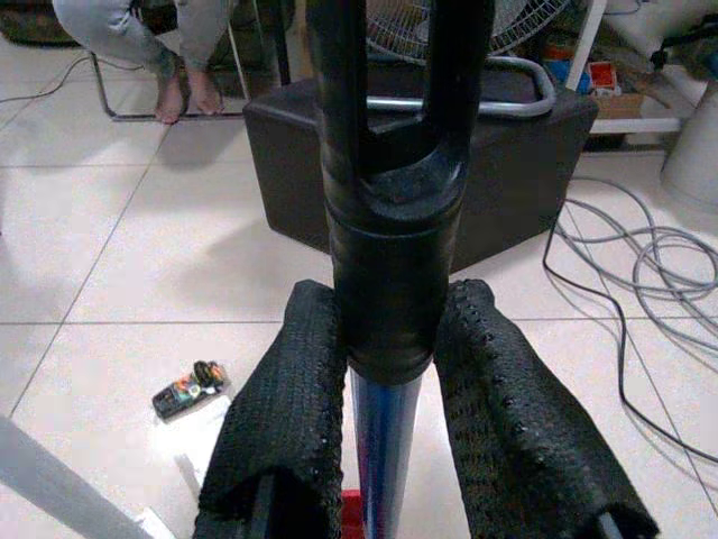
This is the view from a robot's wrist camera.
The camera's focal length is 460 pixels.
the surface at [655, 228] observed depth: 100 cm
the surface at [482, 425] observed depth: 7 cm
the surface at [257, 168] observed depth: 91 cm
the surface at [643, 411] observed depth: 73 cm
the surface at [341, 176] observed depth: 7 cm
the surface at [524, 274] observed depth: 93 cm
